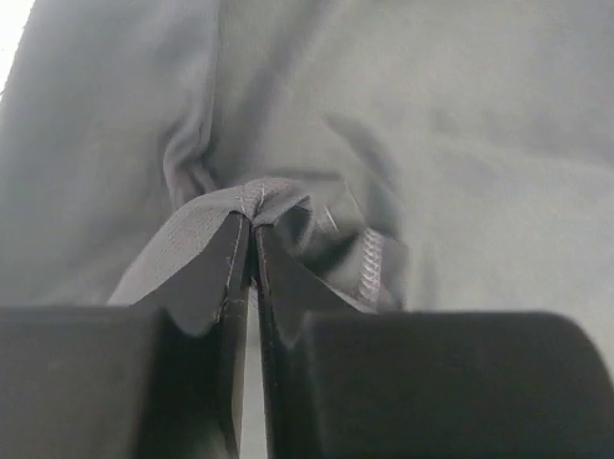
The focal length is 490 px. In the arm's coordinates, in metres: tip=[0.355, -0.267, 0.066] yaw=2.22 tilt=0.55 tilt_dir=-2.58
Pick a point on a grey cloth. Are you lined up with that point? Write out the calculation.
Grey cloth: at (401, 54)
Where the gripper would land: (245, 171)
Gap right in the picture ≈ 0.061 m
Gap up in the picture ≈ 0.045 m
Picture right, in the arm's axes = (cos(yaw), sin(yaw)) = (cos(2.22), sin(2.22)) = (-0.605, 0.797)
Picture up, in the arm's axes = (-sin(yaw), cos(yaw)) = (-0.797, -0.605)
Move = gap right * picture right + gap up * picture up = 0.061 * (-0.605, 0.797) + 0.045 * (-0.797, -0.605) = (-0.073, 0.021) m
Target = tip + move = (0.355, -0.267) + (-0.073, 0.021) = (0.282, -0.246) m
Length of the move = sqrt((-0.073)^2 + 0.021^2) = 0.076 m
Lined up (within 0.02 m)? 0.076 >= 0.02, so no
